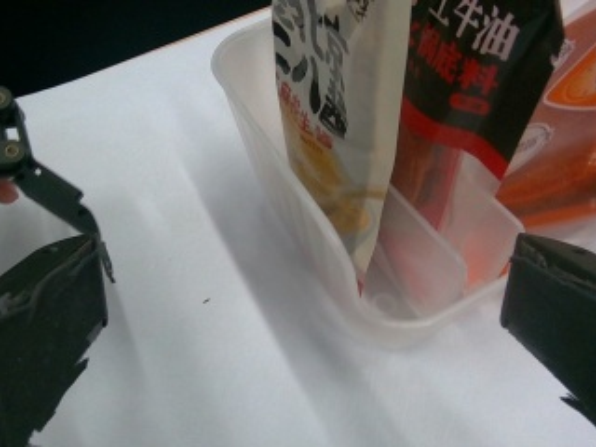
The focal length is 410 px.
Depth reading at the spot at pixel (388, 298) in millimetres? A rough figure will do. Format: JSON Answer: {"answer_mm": 202}
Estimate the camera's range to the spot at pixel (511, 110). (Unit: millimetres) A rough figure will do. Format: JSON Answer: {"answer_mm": 114}
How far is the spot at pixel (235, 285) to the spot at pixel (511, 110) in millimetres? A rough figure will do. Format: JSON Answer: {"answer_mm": 149}
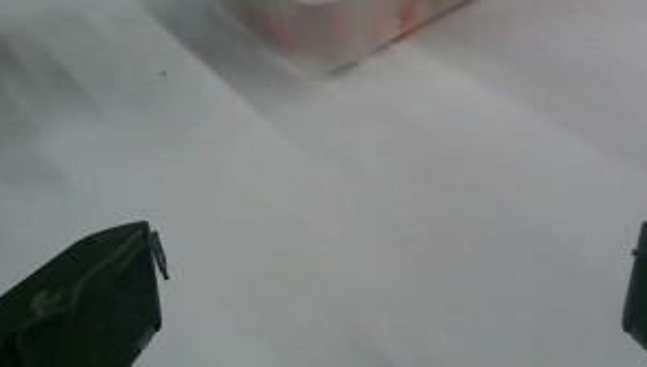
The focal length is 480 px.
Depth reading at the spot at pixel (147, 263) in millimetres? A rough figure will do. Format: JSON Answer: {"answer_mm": 83}
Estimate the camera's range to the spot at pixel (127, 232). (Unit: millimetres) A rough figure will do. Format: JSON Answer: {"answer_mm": 82}
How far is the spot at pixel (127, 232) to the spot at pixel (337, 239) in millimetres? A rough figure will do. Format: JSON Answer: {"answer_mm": 128}
